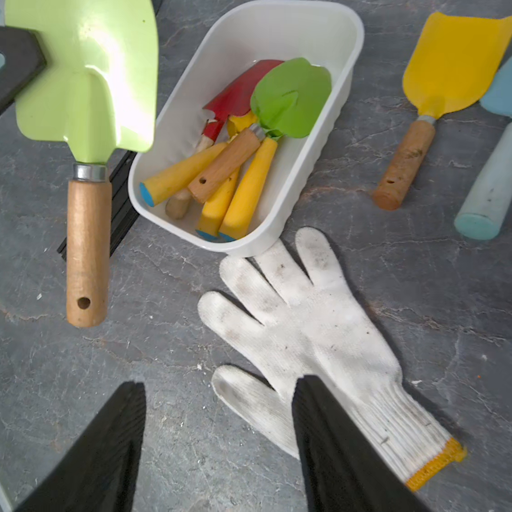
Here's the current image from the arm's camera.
Operator: Relative to my fingertips, how far to the side is the box at (x=348, y=32)? Use a full sentence.
Robot: The left/right displacement of the box at (x=348, y=32) relative to the tool tip is 118 mm to the right.
Operator: fingers -> the shovel at (x=86, y=74): lateral, vertical, depth? Use a full sentence.
Robot: Seen from the gripper's frame, the fingertips reach the shovel at (x=86, y=74) by moving 69 mm to the left, 84 mm up and 109 mm forward.
Operator: gripper to the glove at (x=309, y=324): go left or go right? Use a full sentence.
Robot: Relative to the gripper, the glove at (x=309, y=324) is on the right.
Operator: how far is the box at (x=348, y=32) in front of gripper along the direction its pointing
Use a full sentence.
Robot: Ignoring sideways offset, the box at (x=348, y=32) is ahead of the fingertips along the approach axis by 270 mm.
Operator: Is the box at (x=348, y=32) higher or lower than the gripper's aim point in the wrist camera, and by what distance? Use a full sentence.
Robot: In the eye-in-hand camera, the up/down gap between the gripper's aim and the box at (x=348, y=32) is 114 mm up.
